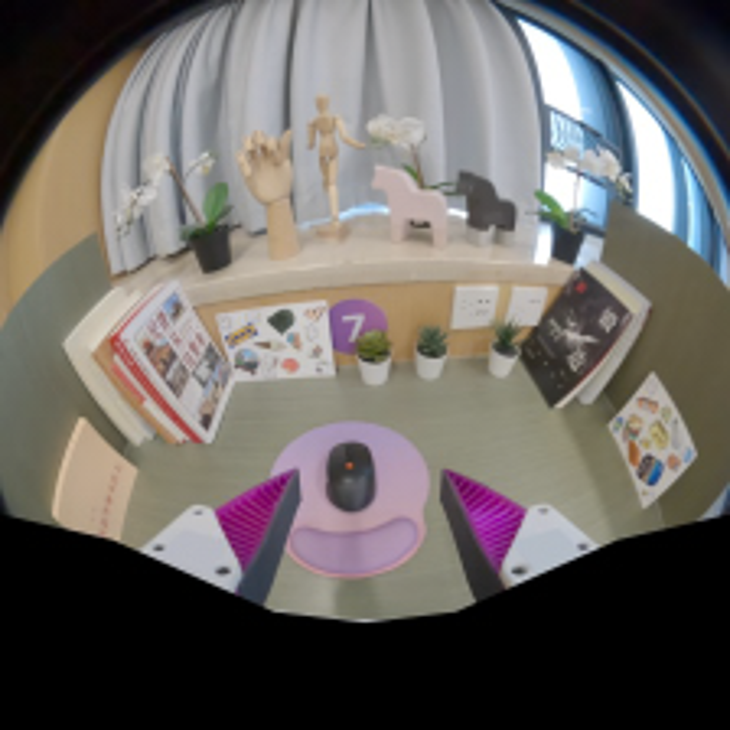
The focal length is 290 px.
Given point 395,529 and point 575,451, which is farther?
point 575,451

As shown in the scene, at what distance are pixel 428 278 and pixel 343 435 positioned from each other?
0.294 metres

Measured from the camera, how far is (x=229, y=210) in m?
0.456

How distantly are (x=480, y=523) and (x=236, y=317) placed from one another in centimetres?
49.8

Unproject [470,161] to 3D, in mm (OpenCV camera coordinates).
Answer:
(303, -584, 622)

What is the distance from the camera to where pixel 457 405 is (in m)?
0.480

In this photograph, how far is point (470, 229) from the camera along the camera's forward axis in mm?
494

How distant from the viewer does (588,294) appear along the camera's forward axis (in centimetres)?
40.5

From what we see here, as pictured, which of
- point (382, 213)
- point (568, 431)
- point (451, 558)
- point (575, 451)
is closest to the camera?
point (451, 558)

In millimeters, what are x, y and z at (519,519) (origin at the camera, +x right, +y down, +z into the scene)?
(62, 63, 90)

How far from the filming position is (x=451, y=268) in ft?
1.477

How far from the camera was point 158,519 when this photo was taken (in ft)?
1.011

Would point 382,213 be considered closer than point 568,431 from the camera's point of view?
No

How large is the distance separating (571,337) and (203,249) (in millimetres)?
709

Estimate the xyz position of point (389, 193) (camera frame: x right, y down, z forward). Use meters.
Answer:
(0.043, -0.309, 0.452)

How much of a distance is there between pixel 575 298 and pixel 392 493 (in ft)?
1.609

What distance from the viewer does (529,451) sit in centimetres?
39.3

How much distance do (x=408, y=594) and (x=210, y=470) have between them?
351mm

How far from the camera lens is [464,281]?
467 mm

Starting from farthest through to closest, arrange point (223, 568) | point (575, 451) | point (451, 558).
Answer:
1. point (575, 451)
2. point (451, 558)
3. point (223, 568)

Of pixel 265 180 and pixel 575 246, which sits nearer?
pixel 265 180

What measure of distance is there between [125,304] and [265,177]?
1.126 ft

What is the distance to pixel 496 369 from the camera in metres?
0.517
